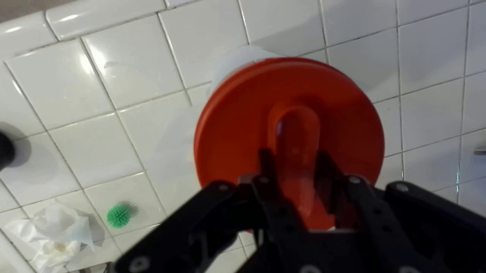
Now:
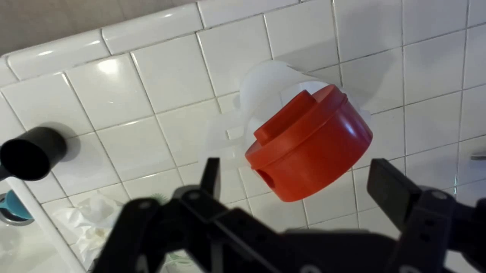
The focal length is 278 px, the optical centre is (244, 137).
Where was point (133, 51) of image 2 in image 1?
[84, 36]
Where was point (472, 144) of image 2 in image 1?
[476, 137]
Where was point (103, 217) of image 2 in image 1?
[62, 229]
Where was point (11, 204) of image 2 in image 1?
out of view
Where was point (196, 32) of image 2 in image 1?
[157, 13]
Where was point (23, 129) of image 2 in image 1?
out of view
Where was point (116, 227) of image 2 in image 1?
on the gripper
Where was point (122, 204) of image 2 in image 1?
[85, 213]
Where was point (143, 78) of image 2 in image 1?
[99, 68]
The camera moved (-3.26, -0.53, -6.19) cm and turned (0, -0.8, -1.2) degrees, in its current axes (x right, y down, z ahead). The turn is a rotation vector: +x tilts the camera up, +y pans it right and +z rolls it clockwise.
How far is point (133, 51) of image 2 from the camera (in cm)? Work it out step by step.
Same point in image 1: (84, 36)
Lens distortion: small
Corrected for the turn = (84, 36) rotated by (0, 0.8, 1.2) degrees = (91, 34)
Disparity in x = 91 - 133 = -42 px
Pixels from centre = 91 - 244 = -153 px
Depth = (focal length × move right - pixels from centre × move ahead) / disparity = (278 × (-3.26) - (-153) × (-6.19)) / (-42) = (-906.28 - 947.07) / (-42) = -1853.35 / (-42) = 44.1 cm
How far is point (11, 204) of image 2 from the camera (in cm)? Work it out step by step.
Same point in image 1: out of view, so can't triangulate
Depth ≈ 68.8 cm
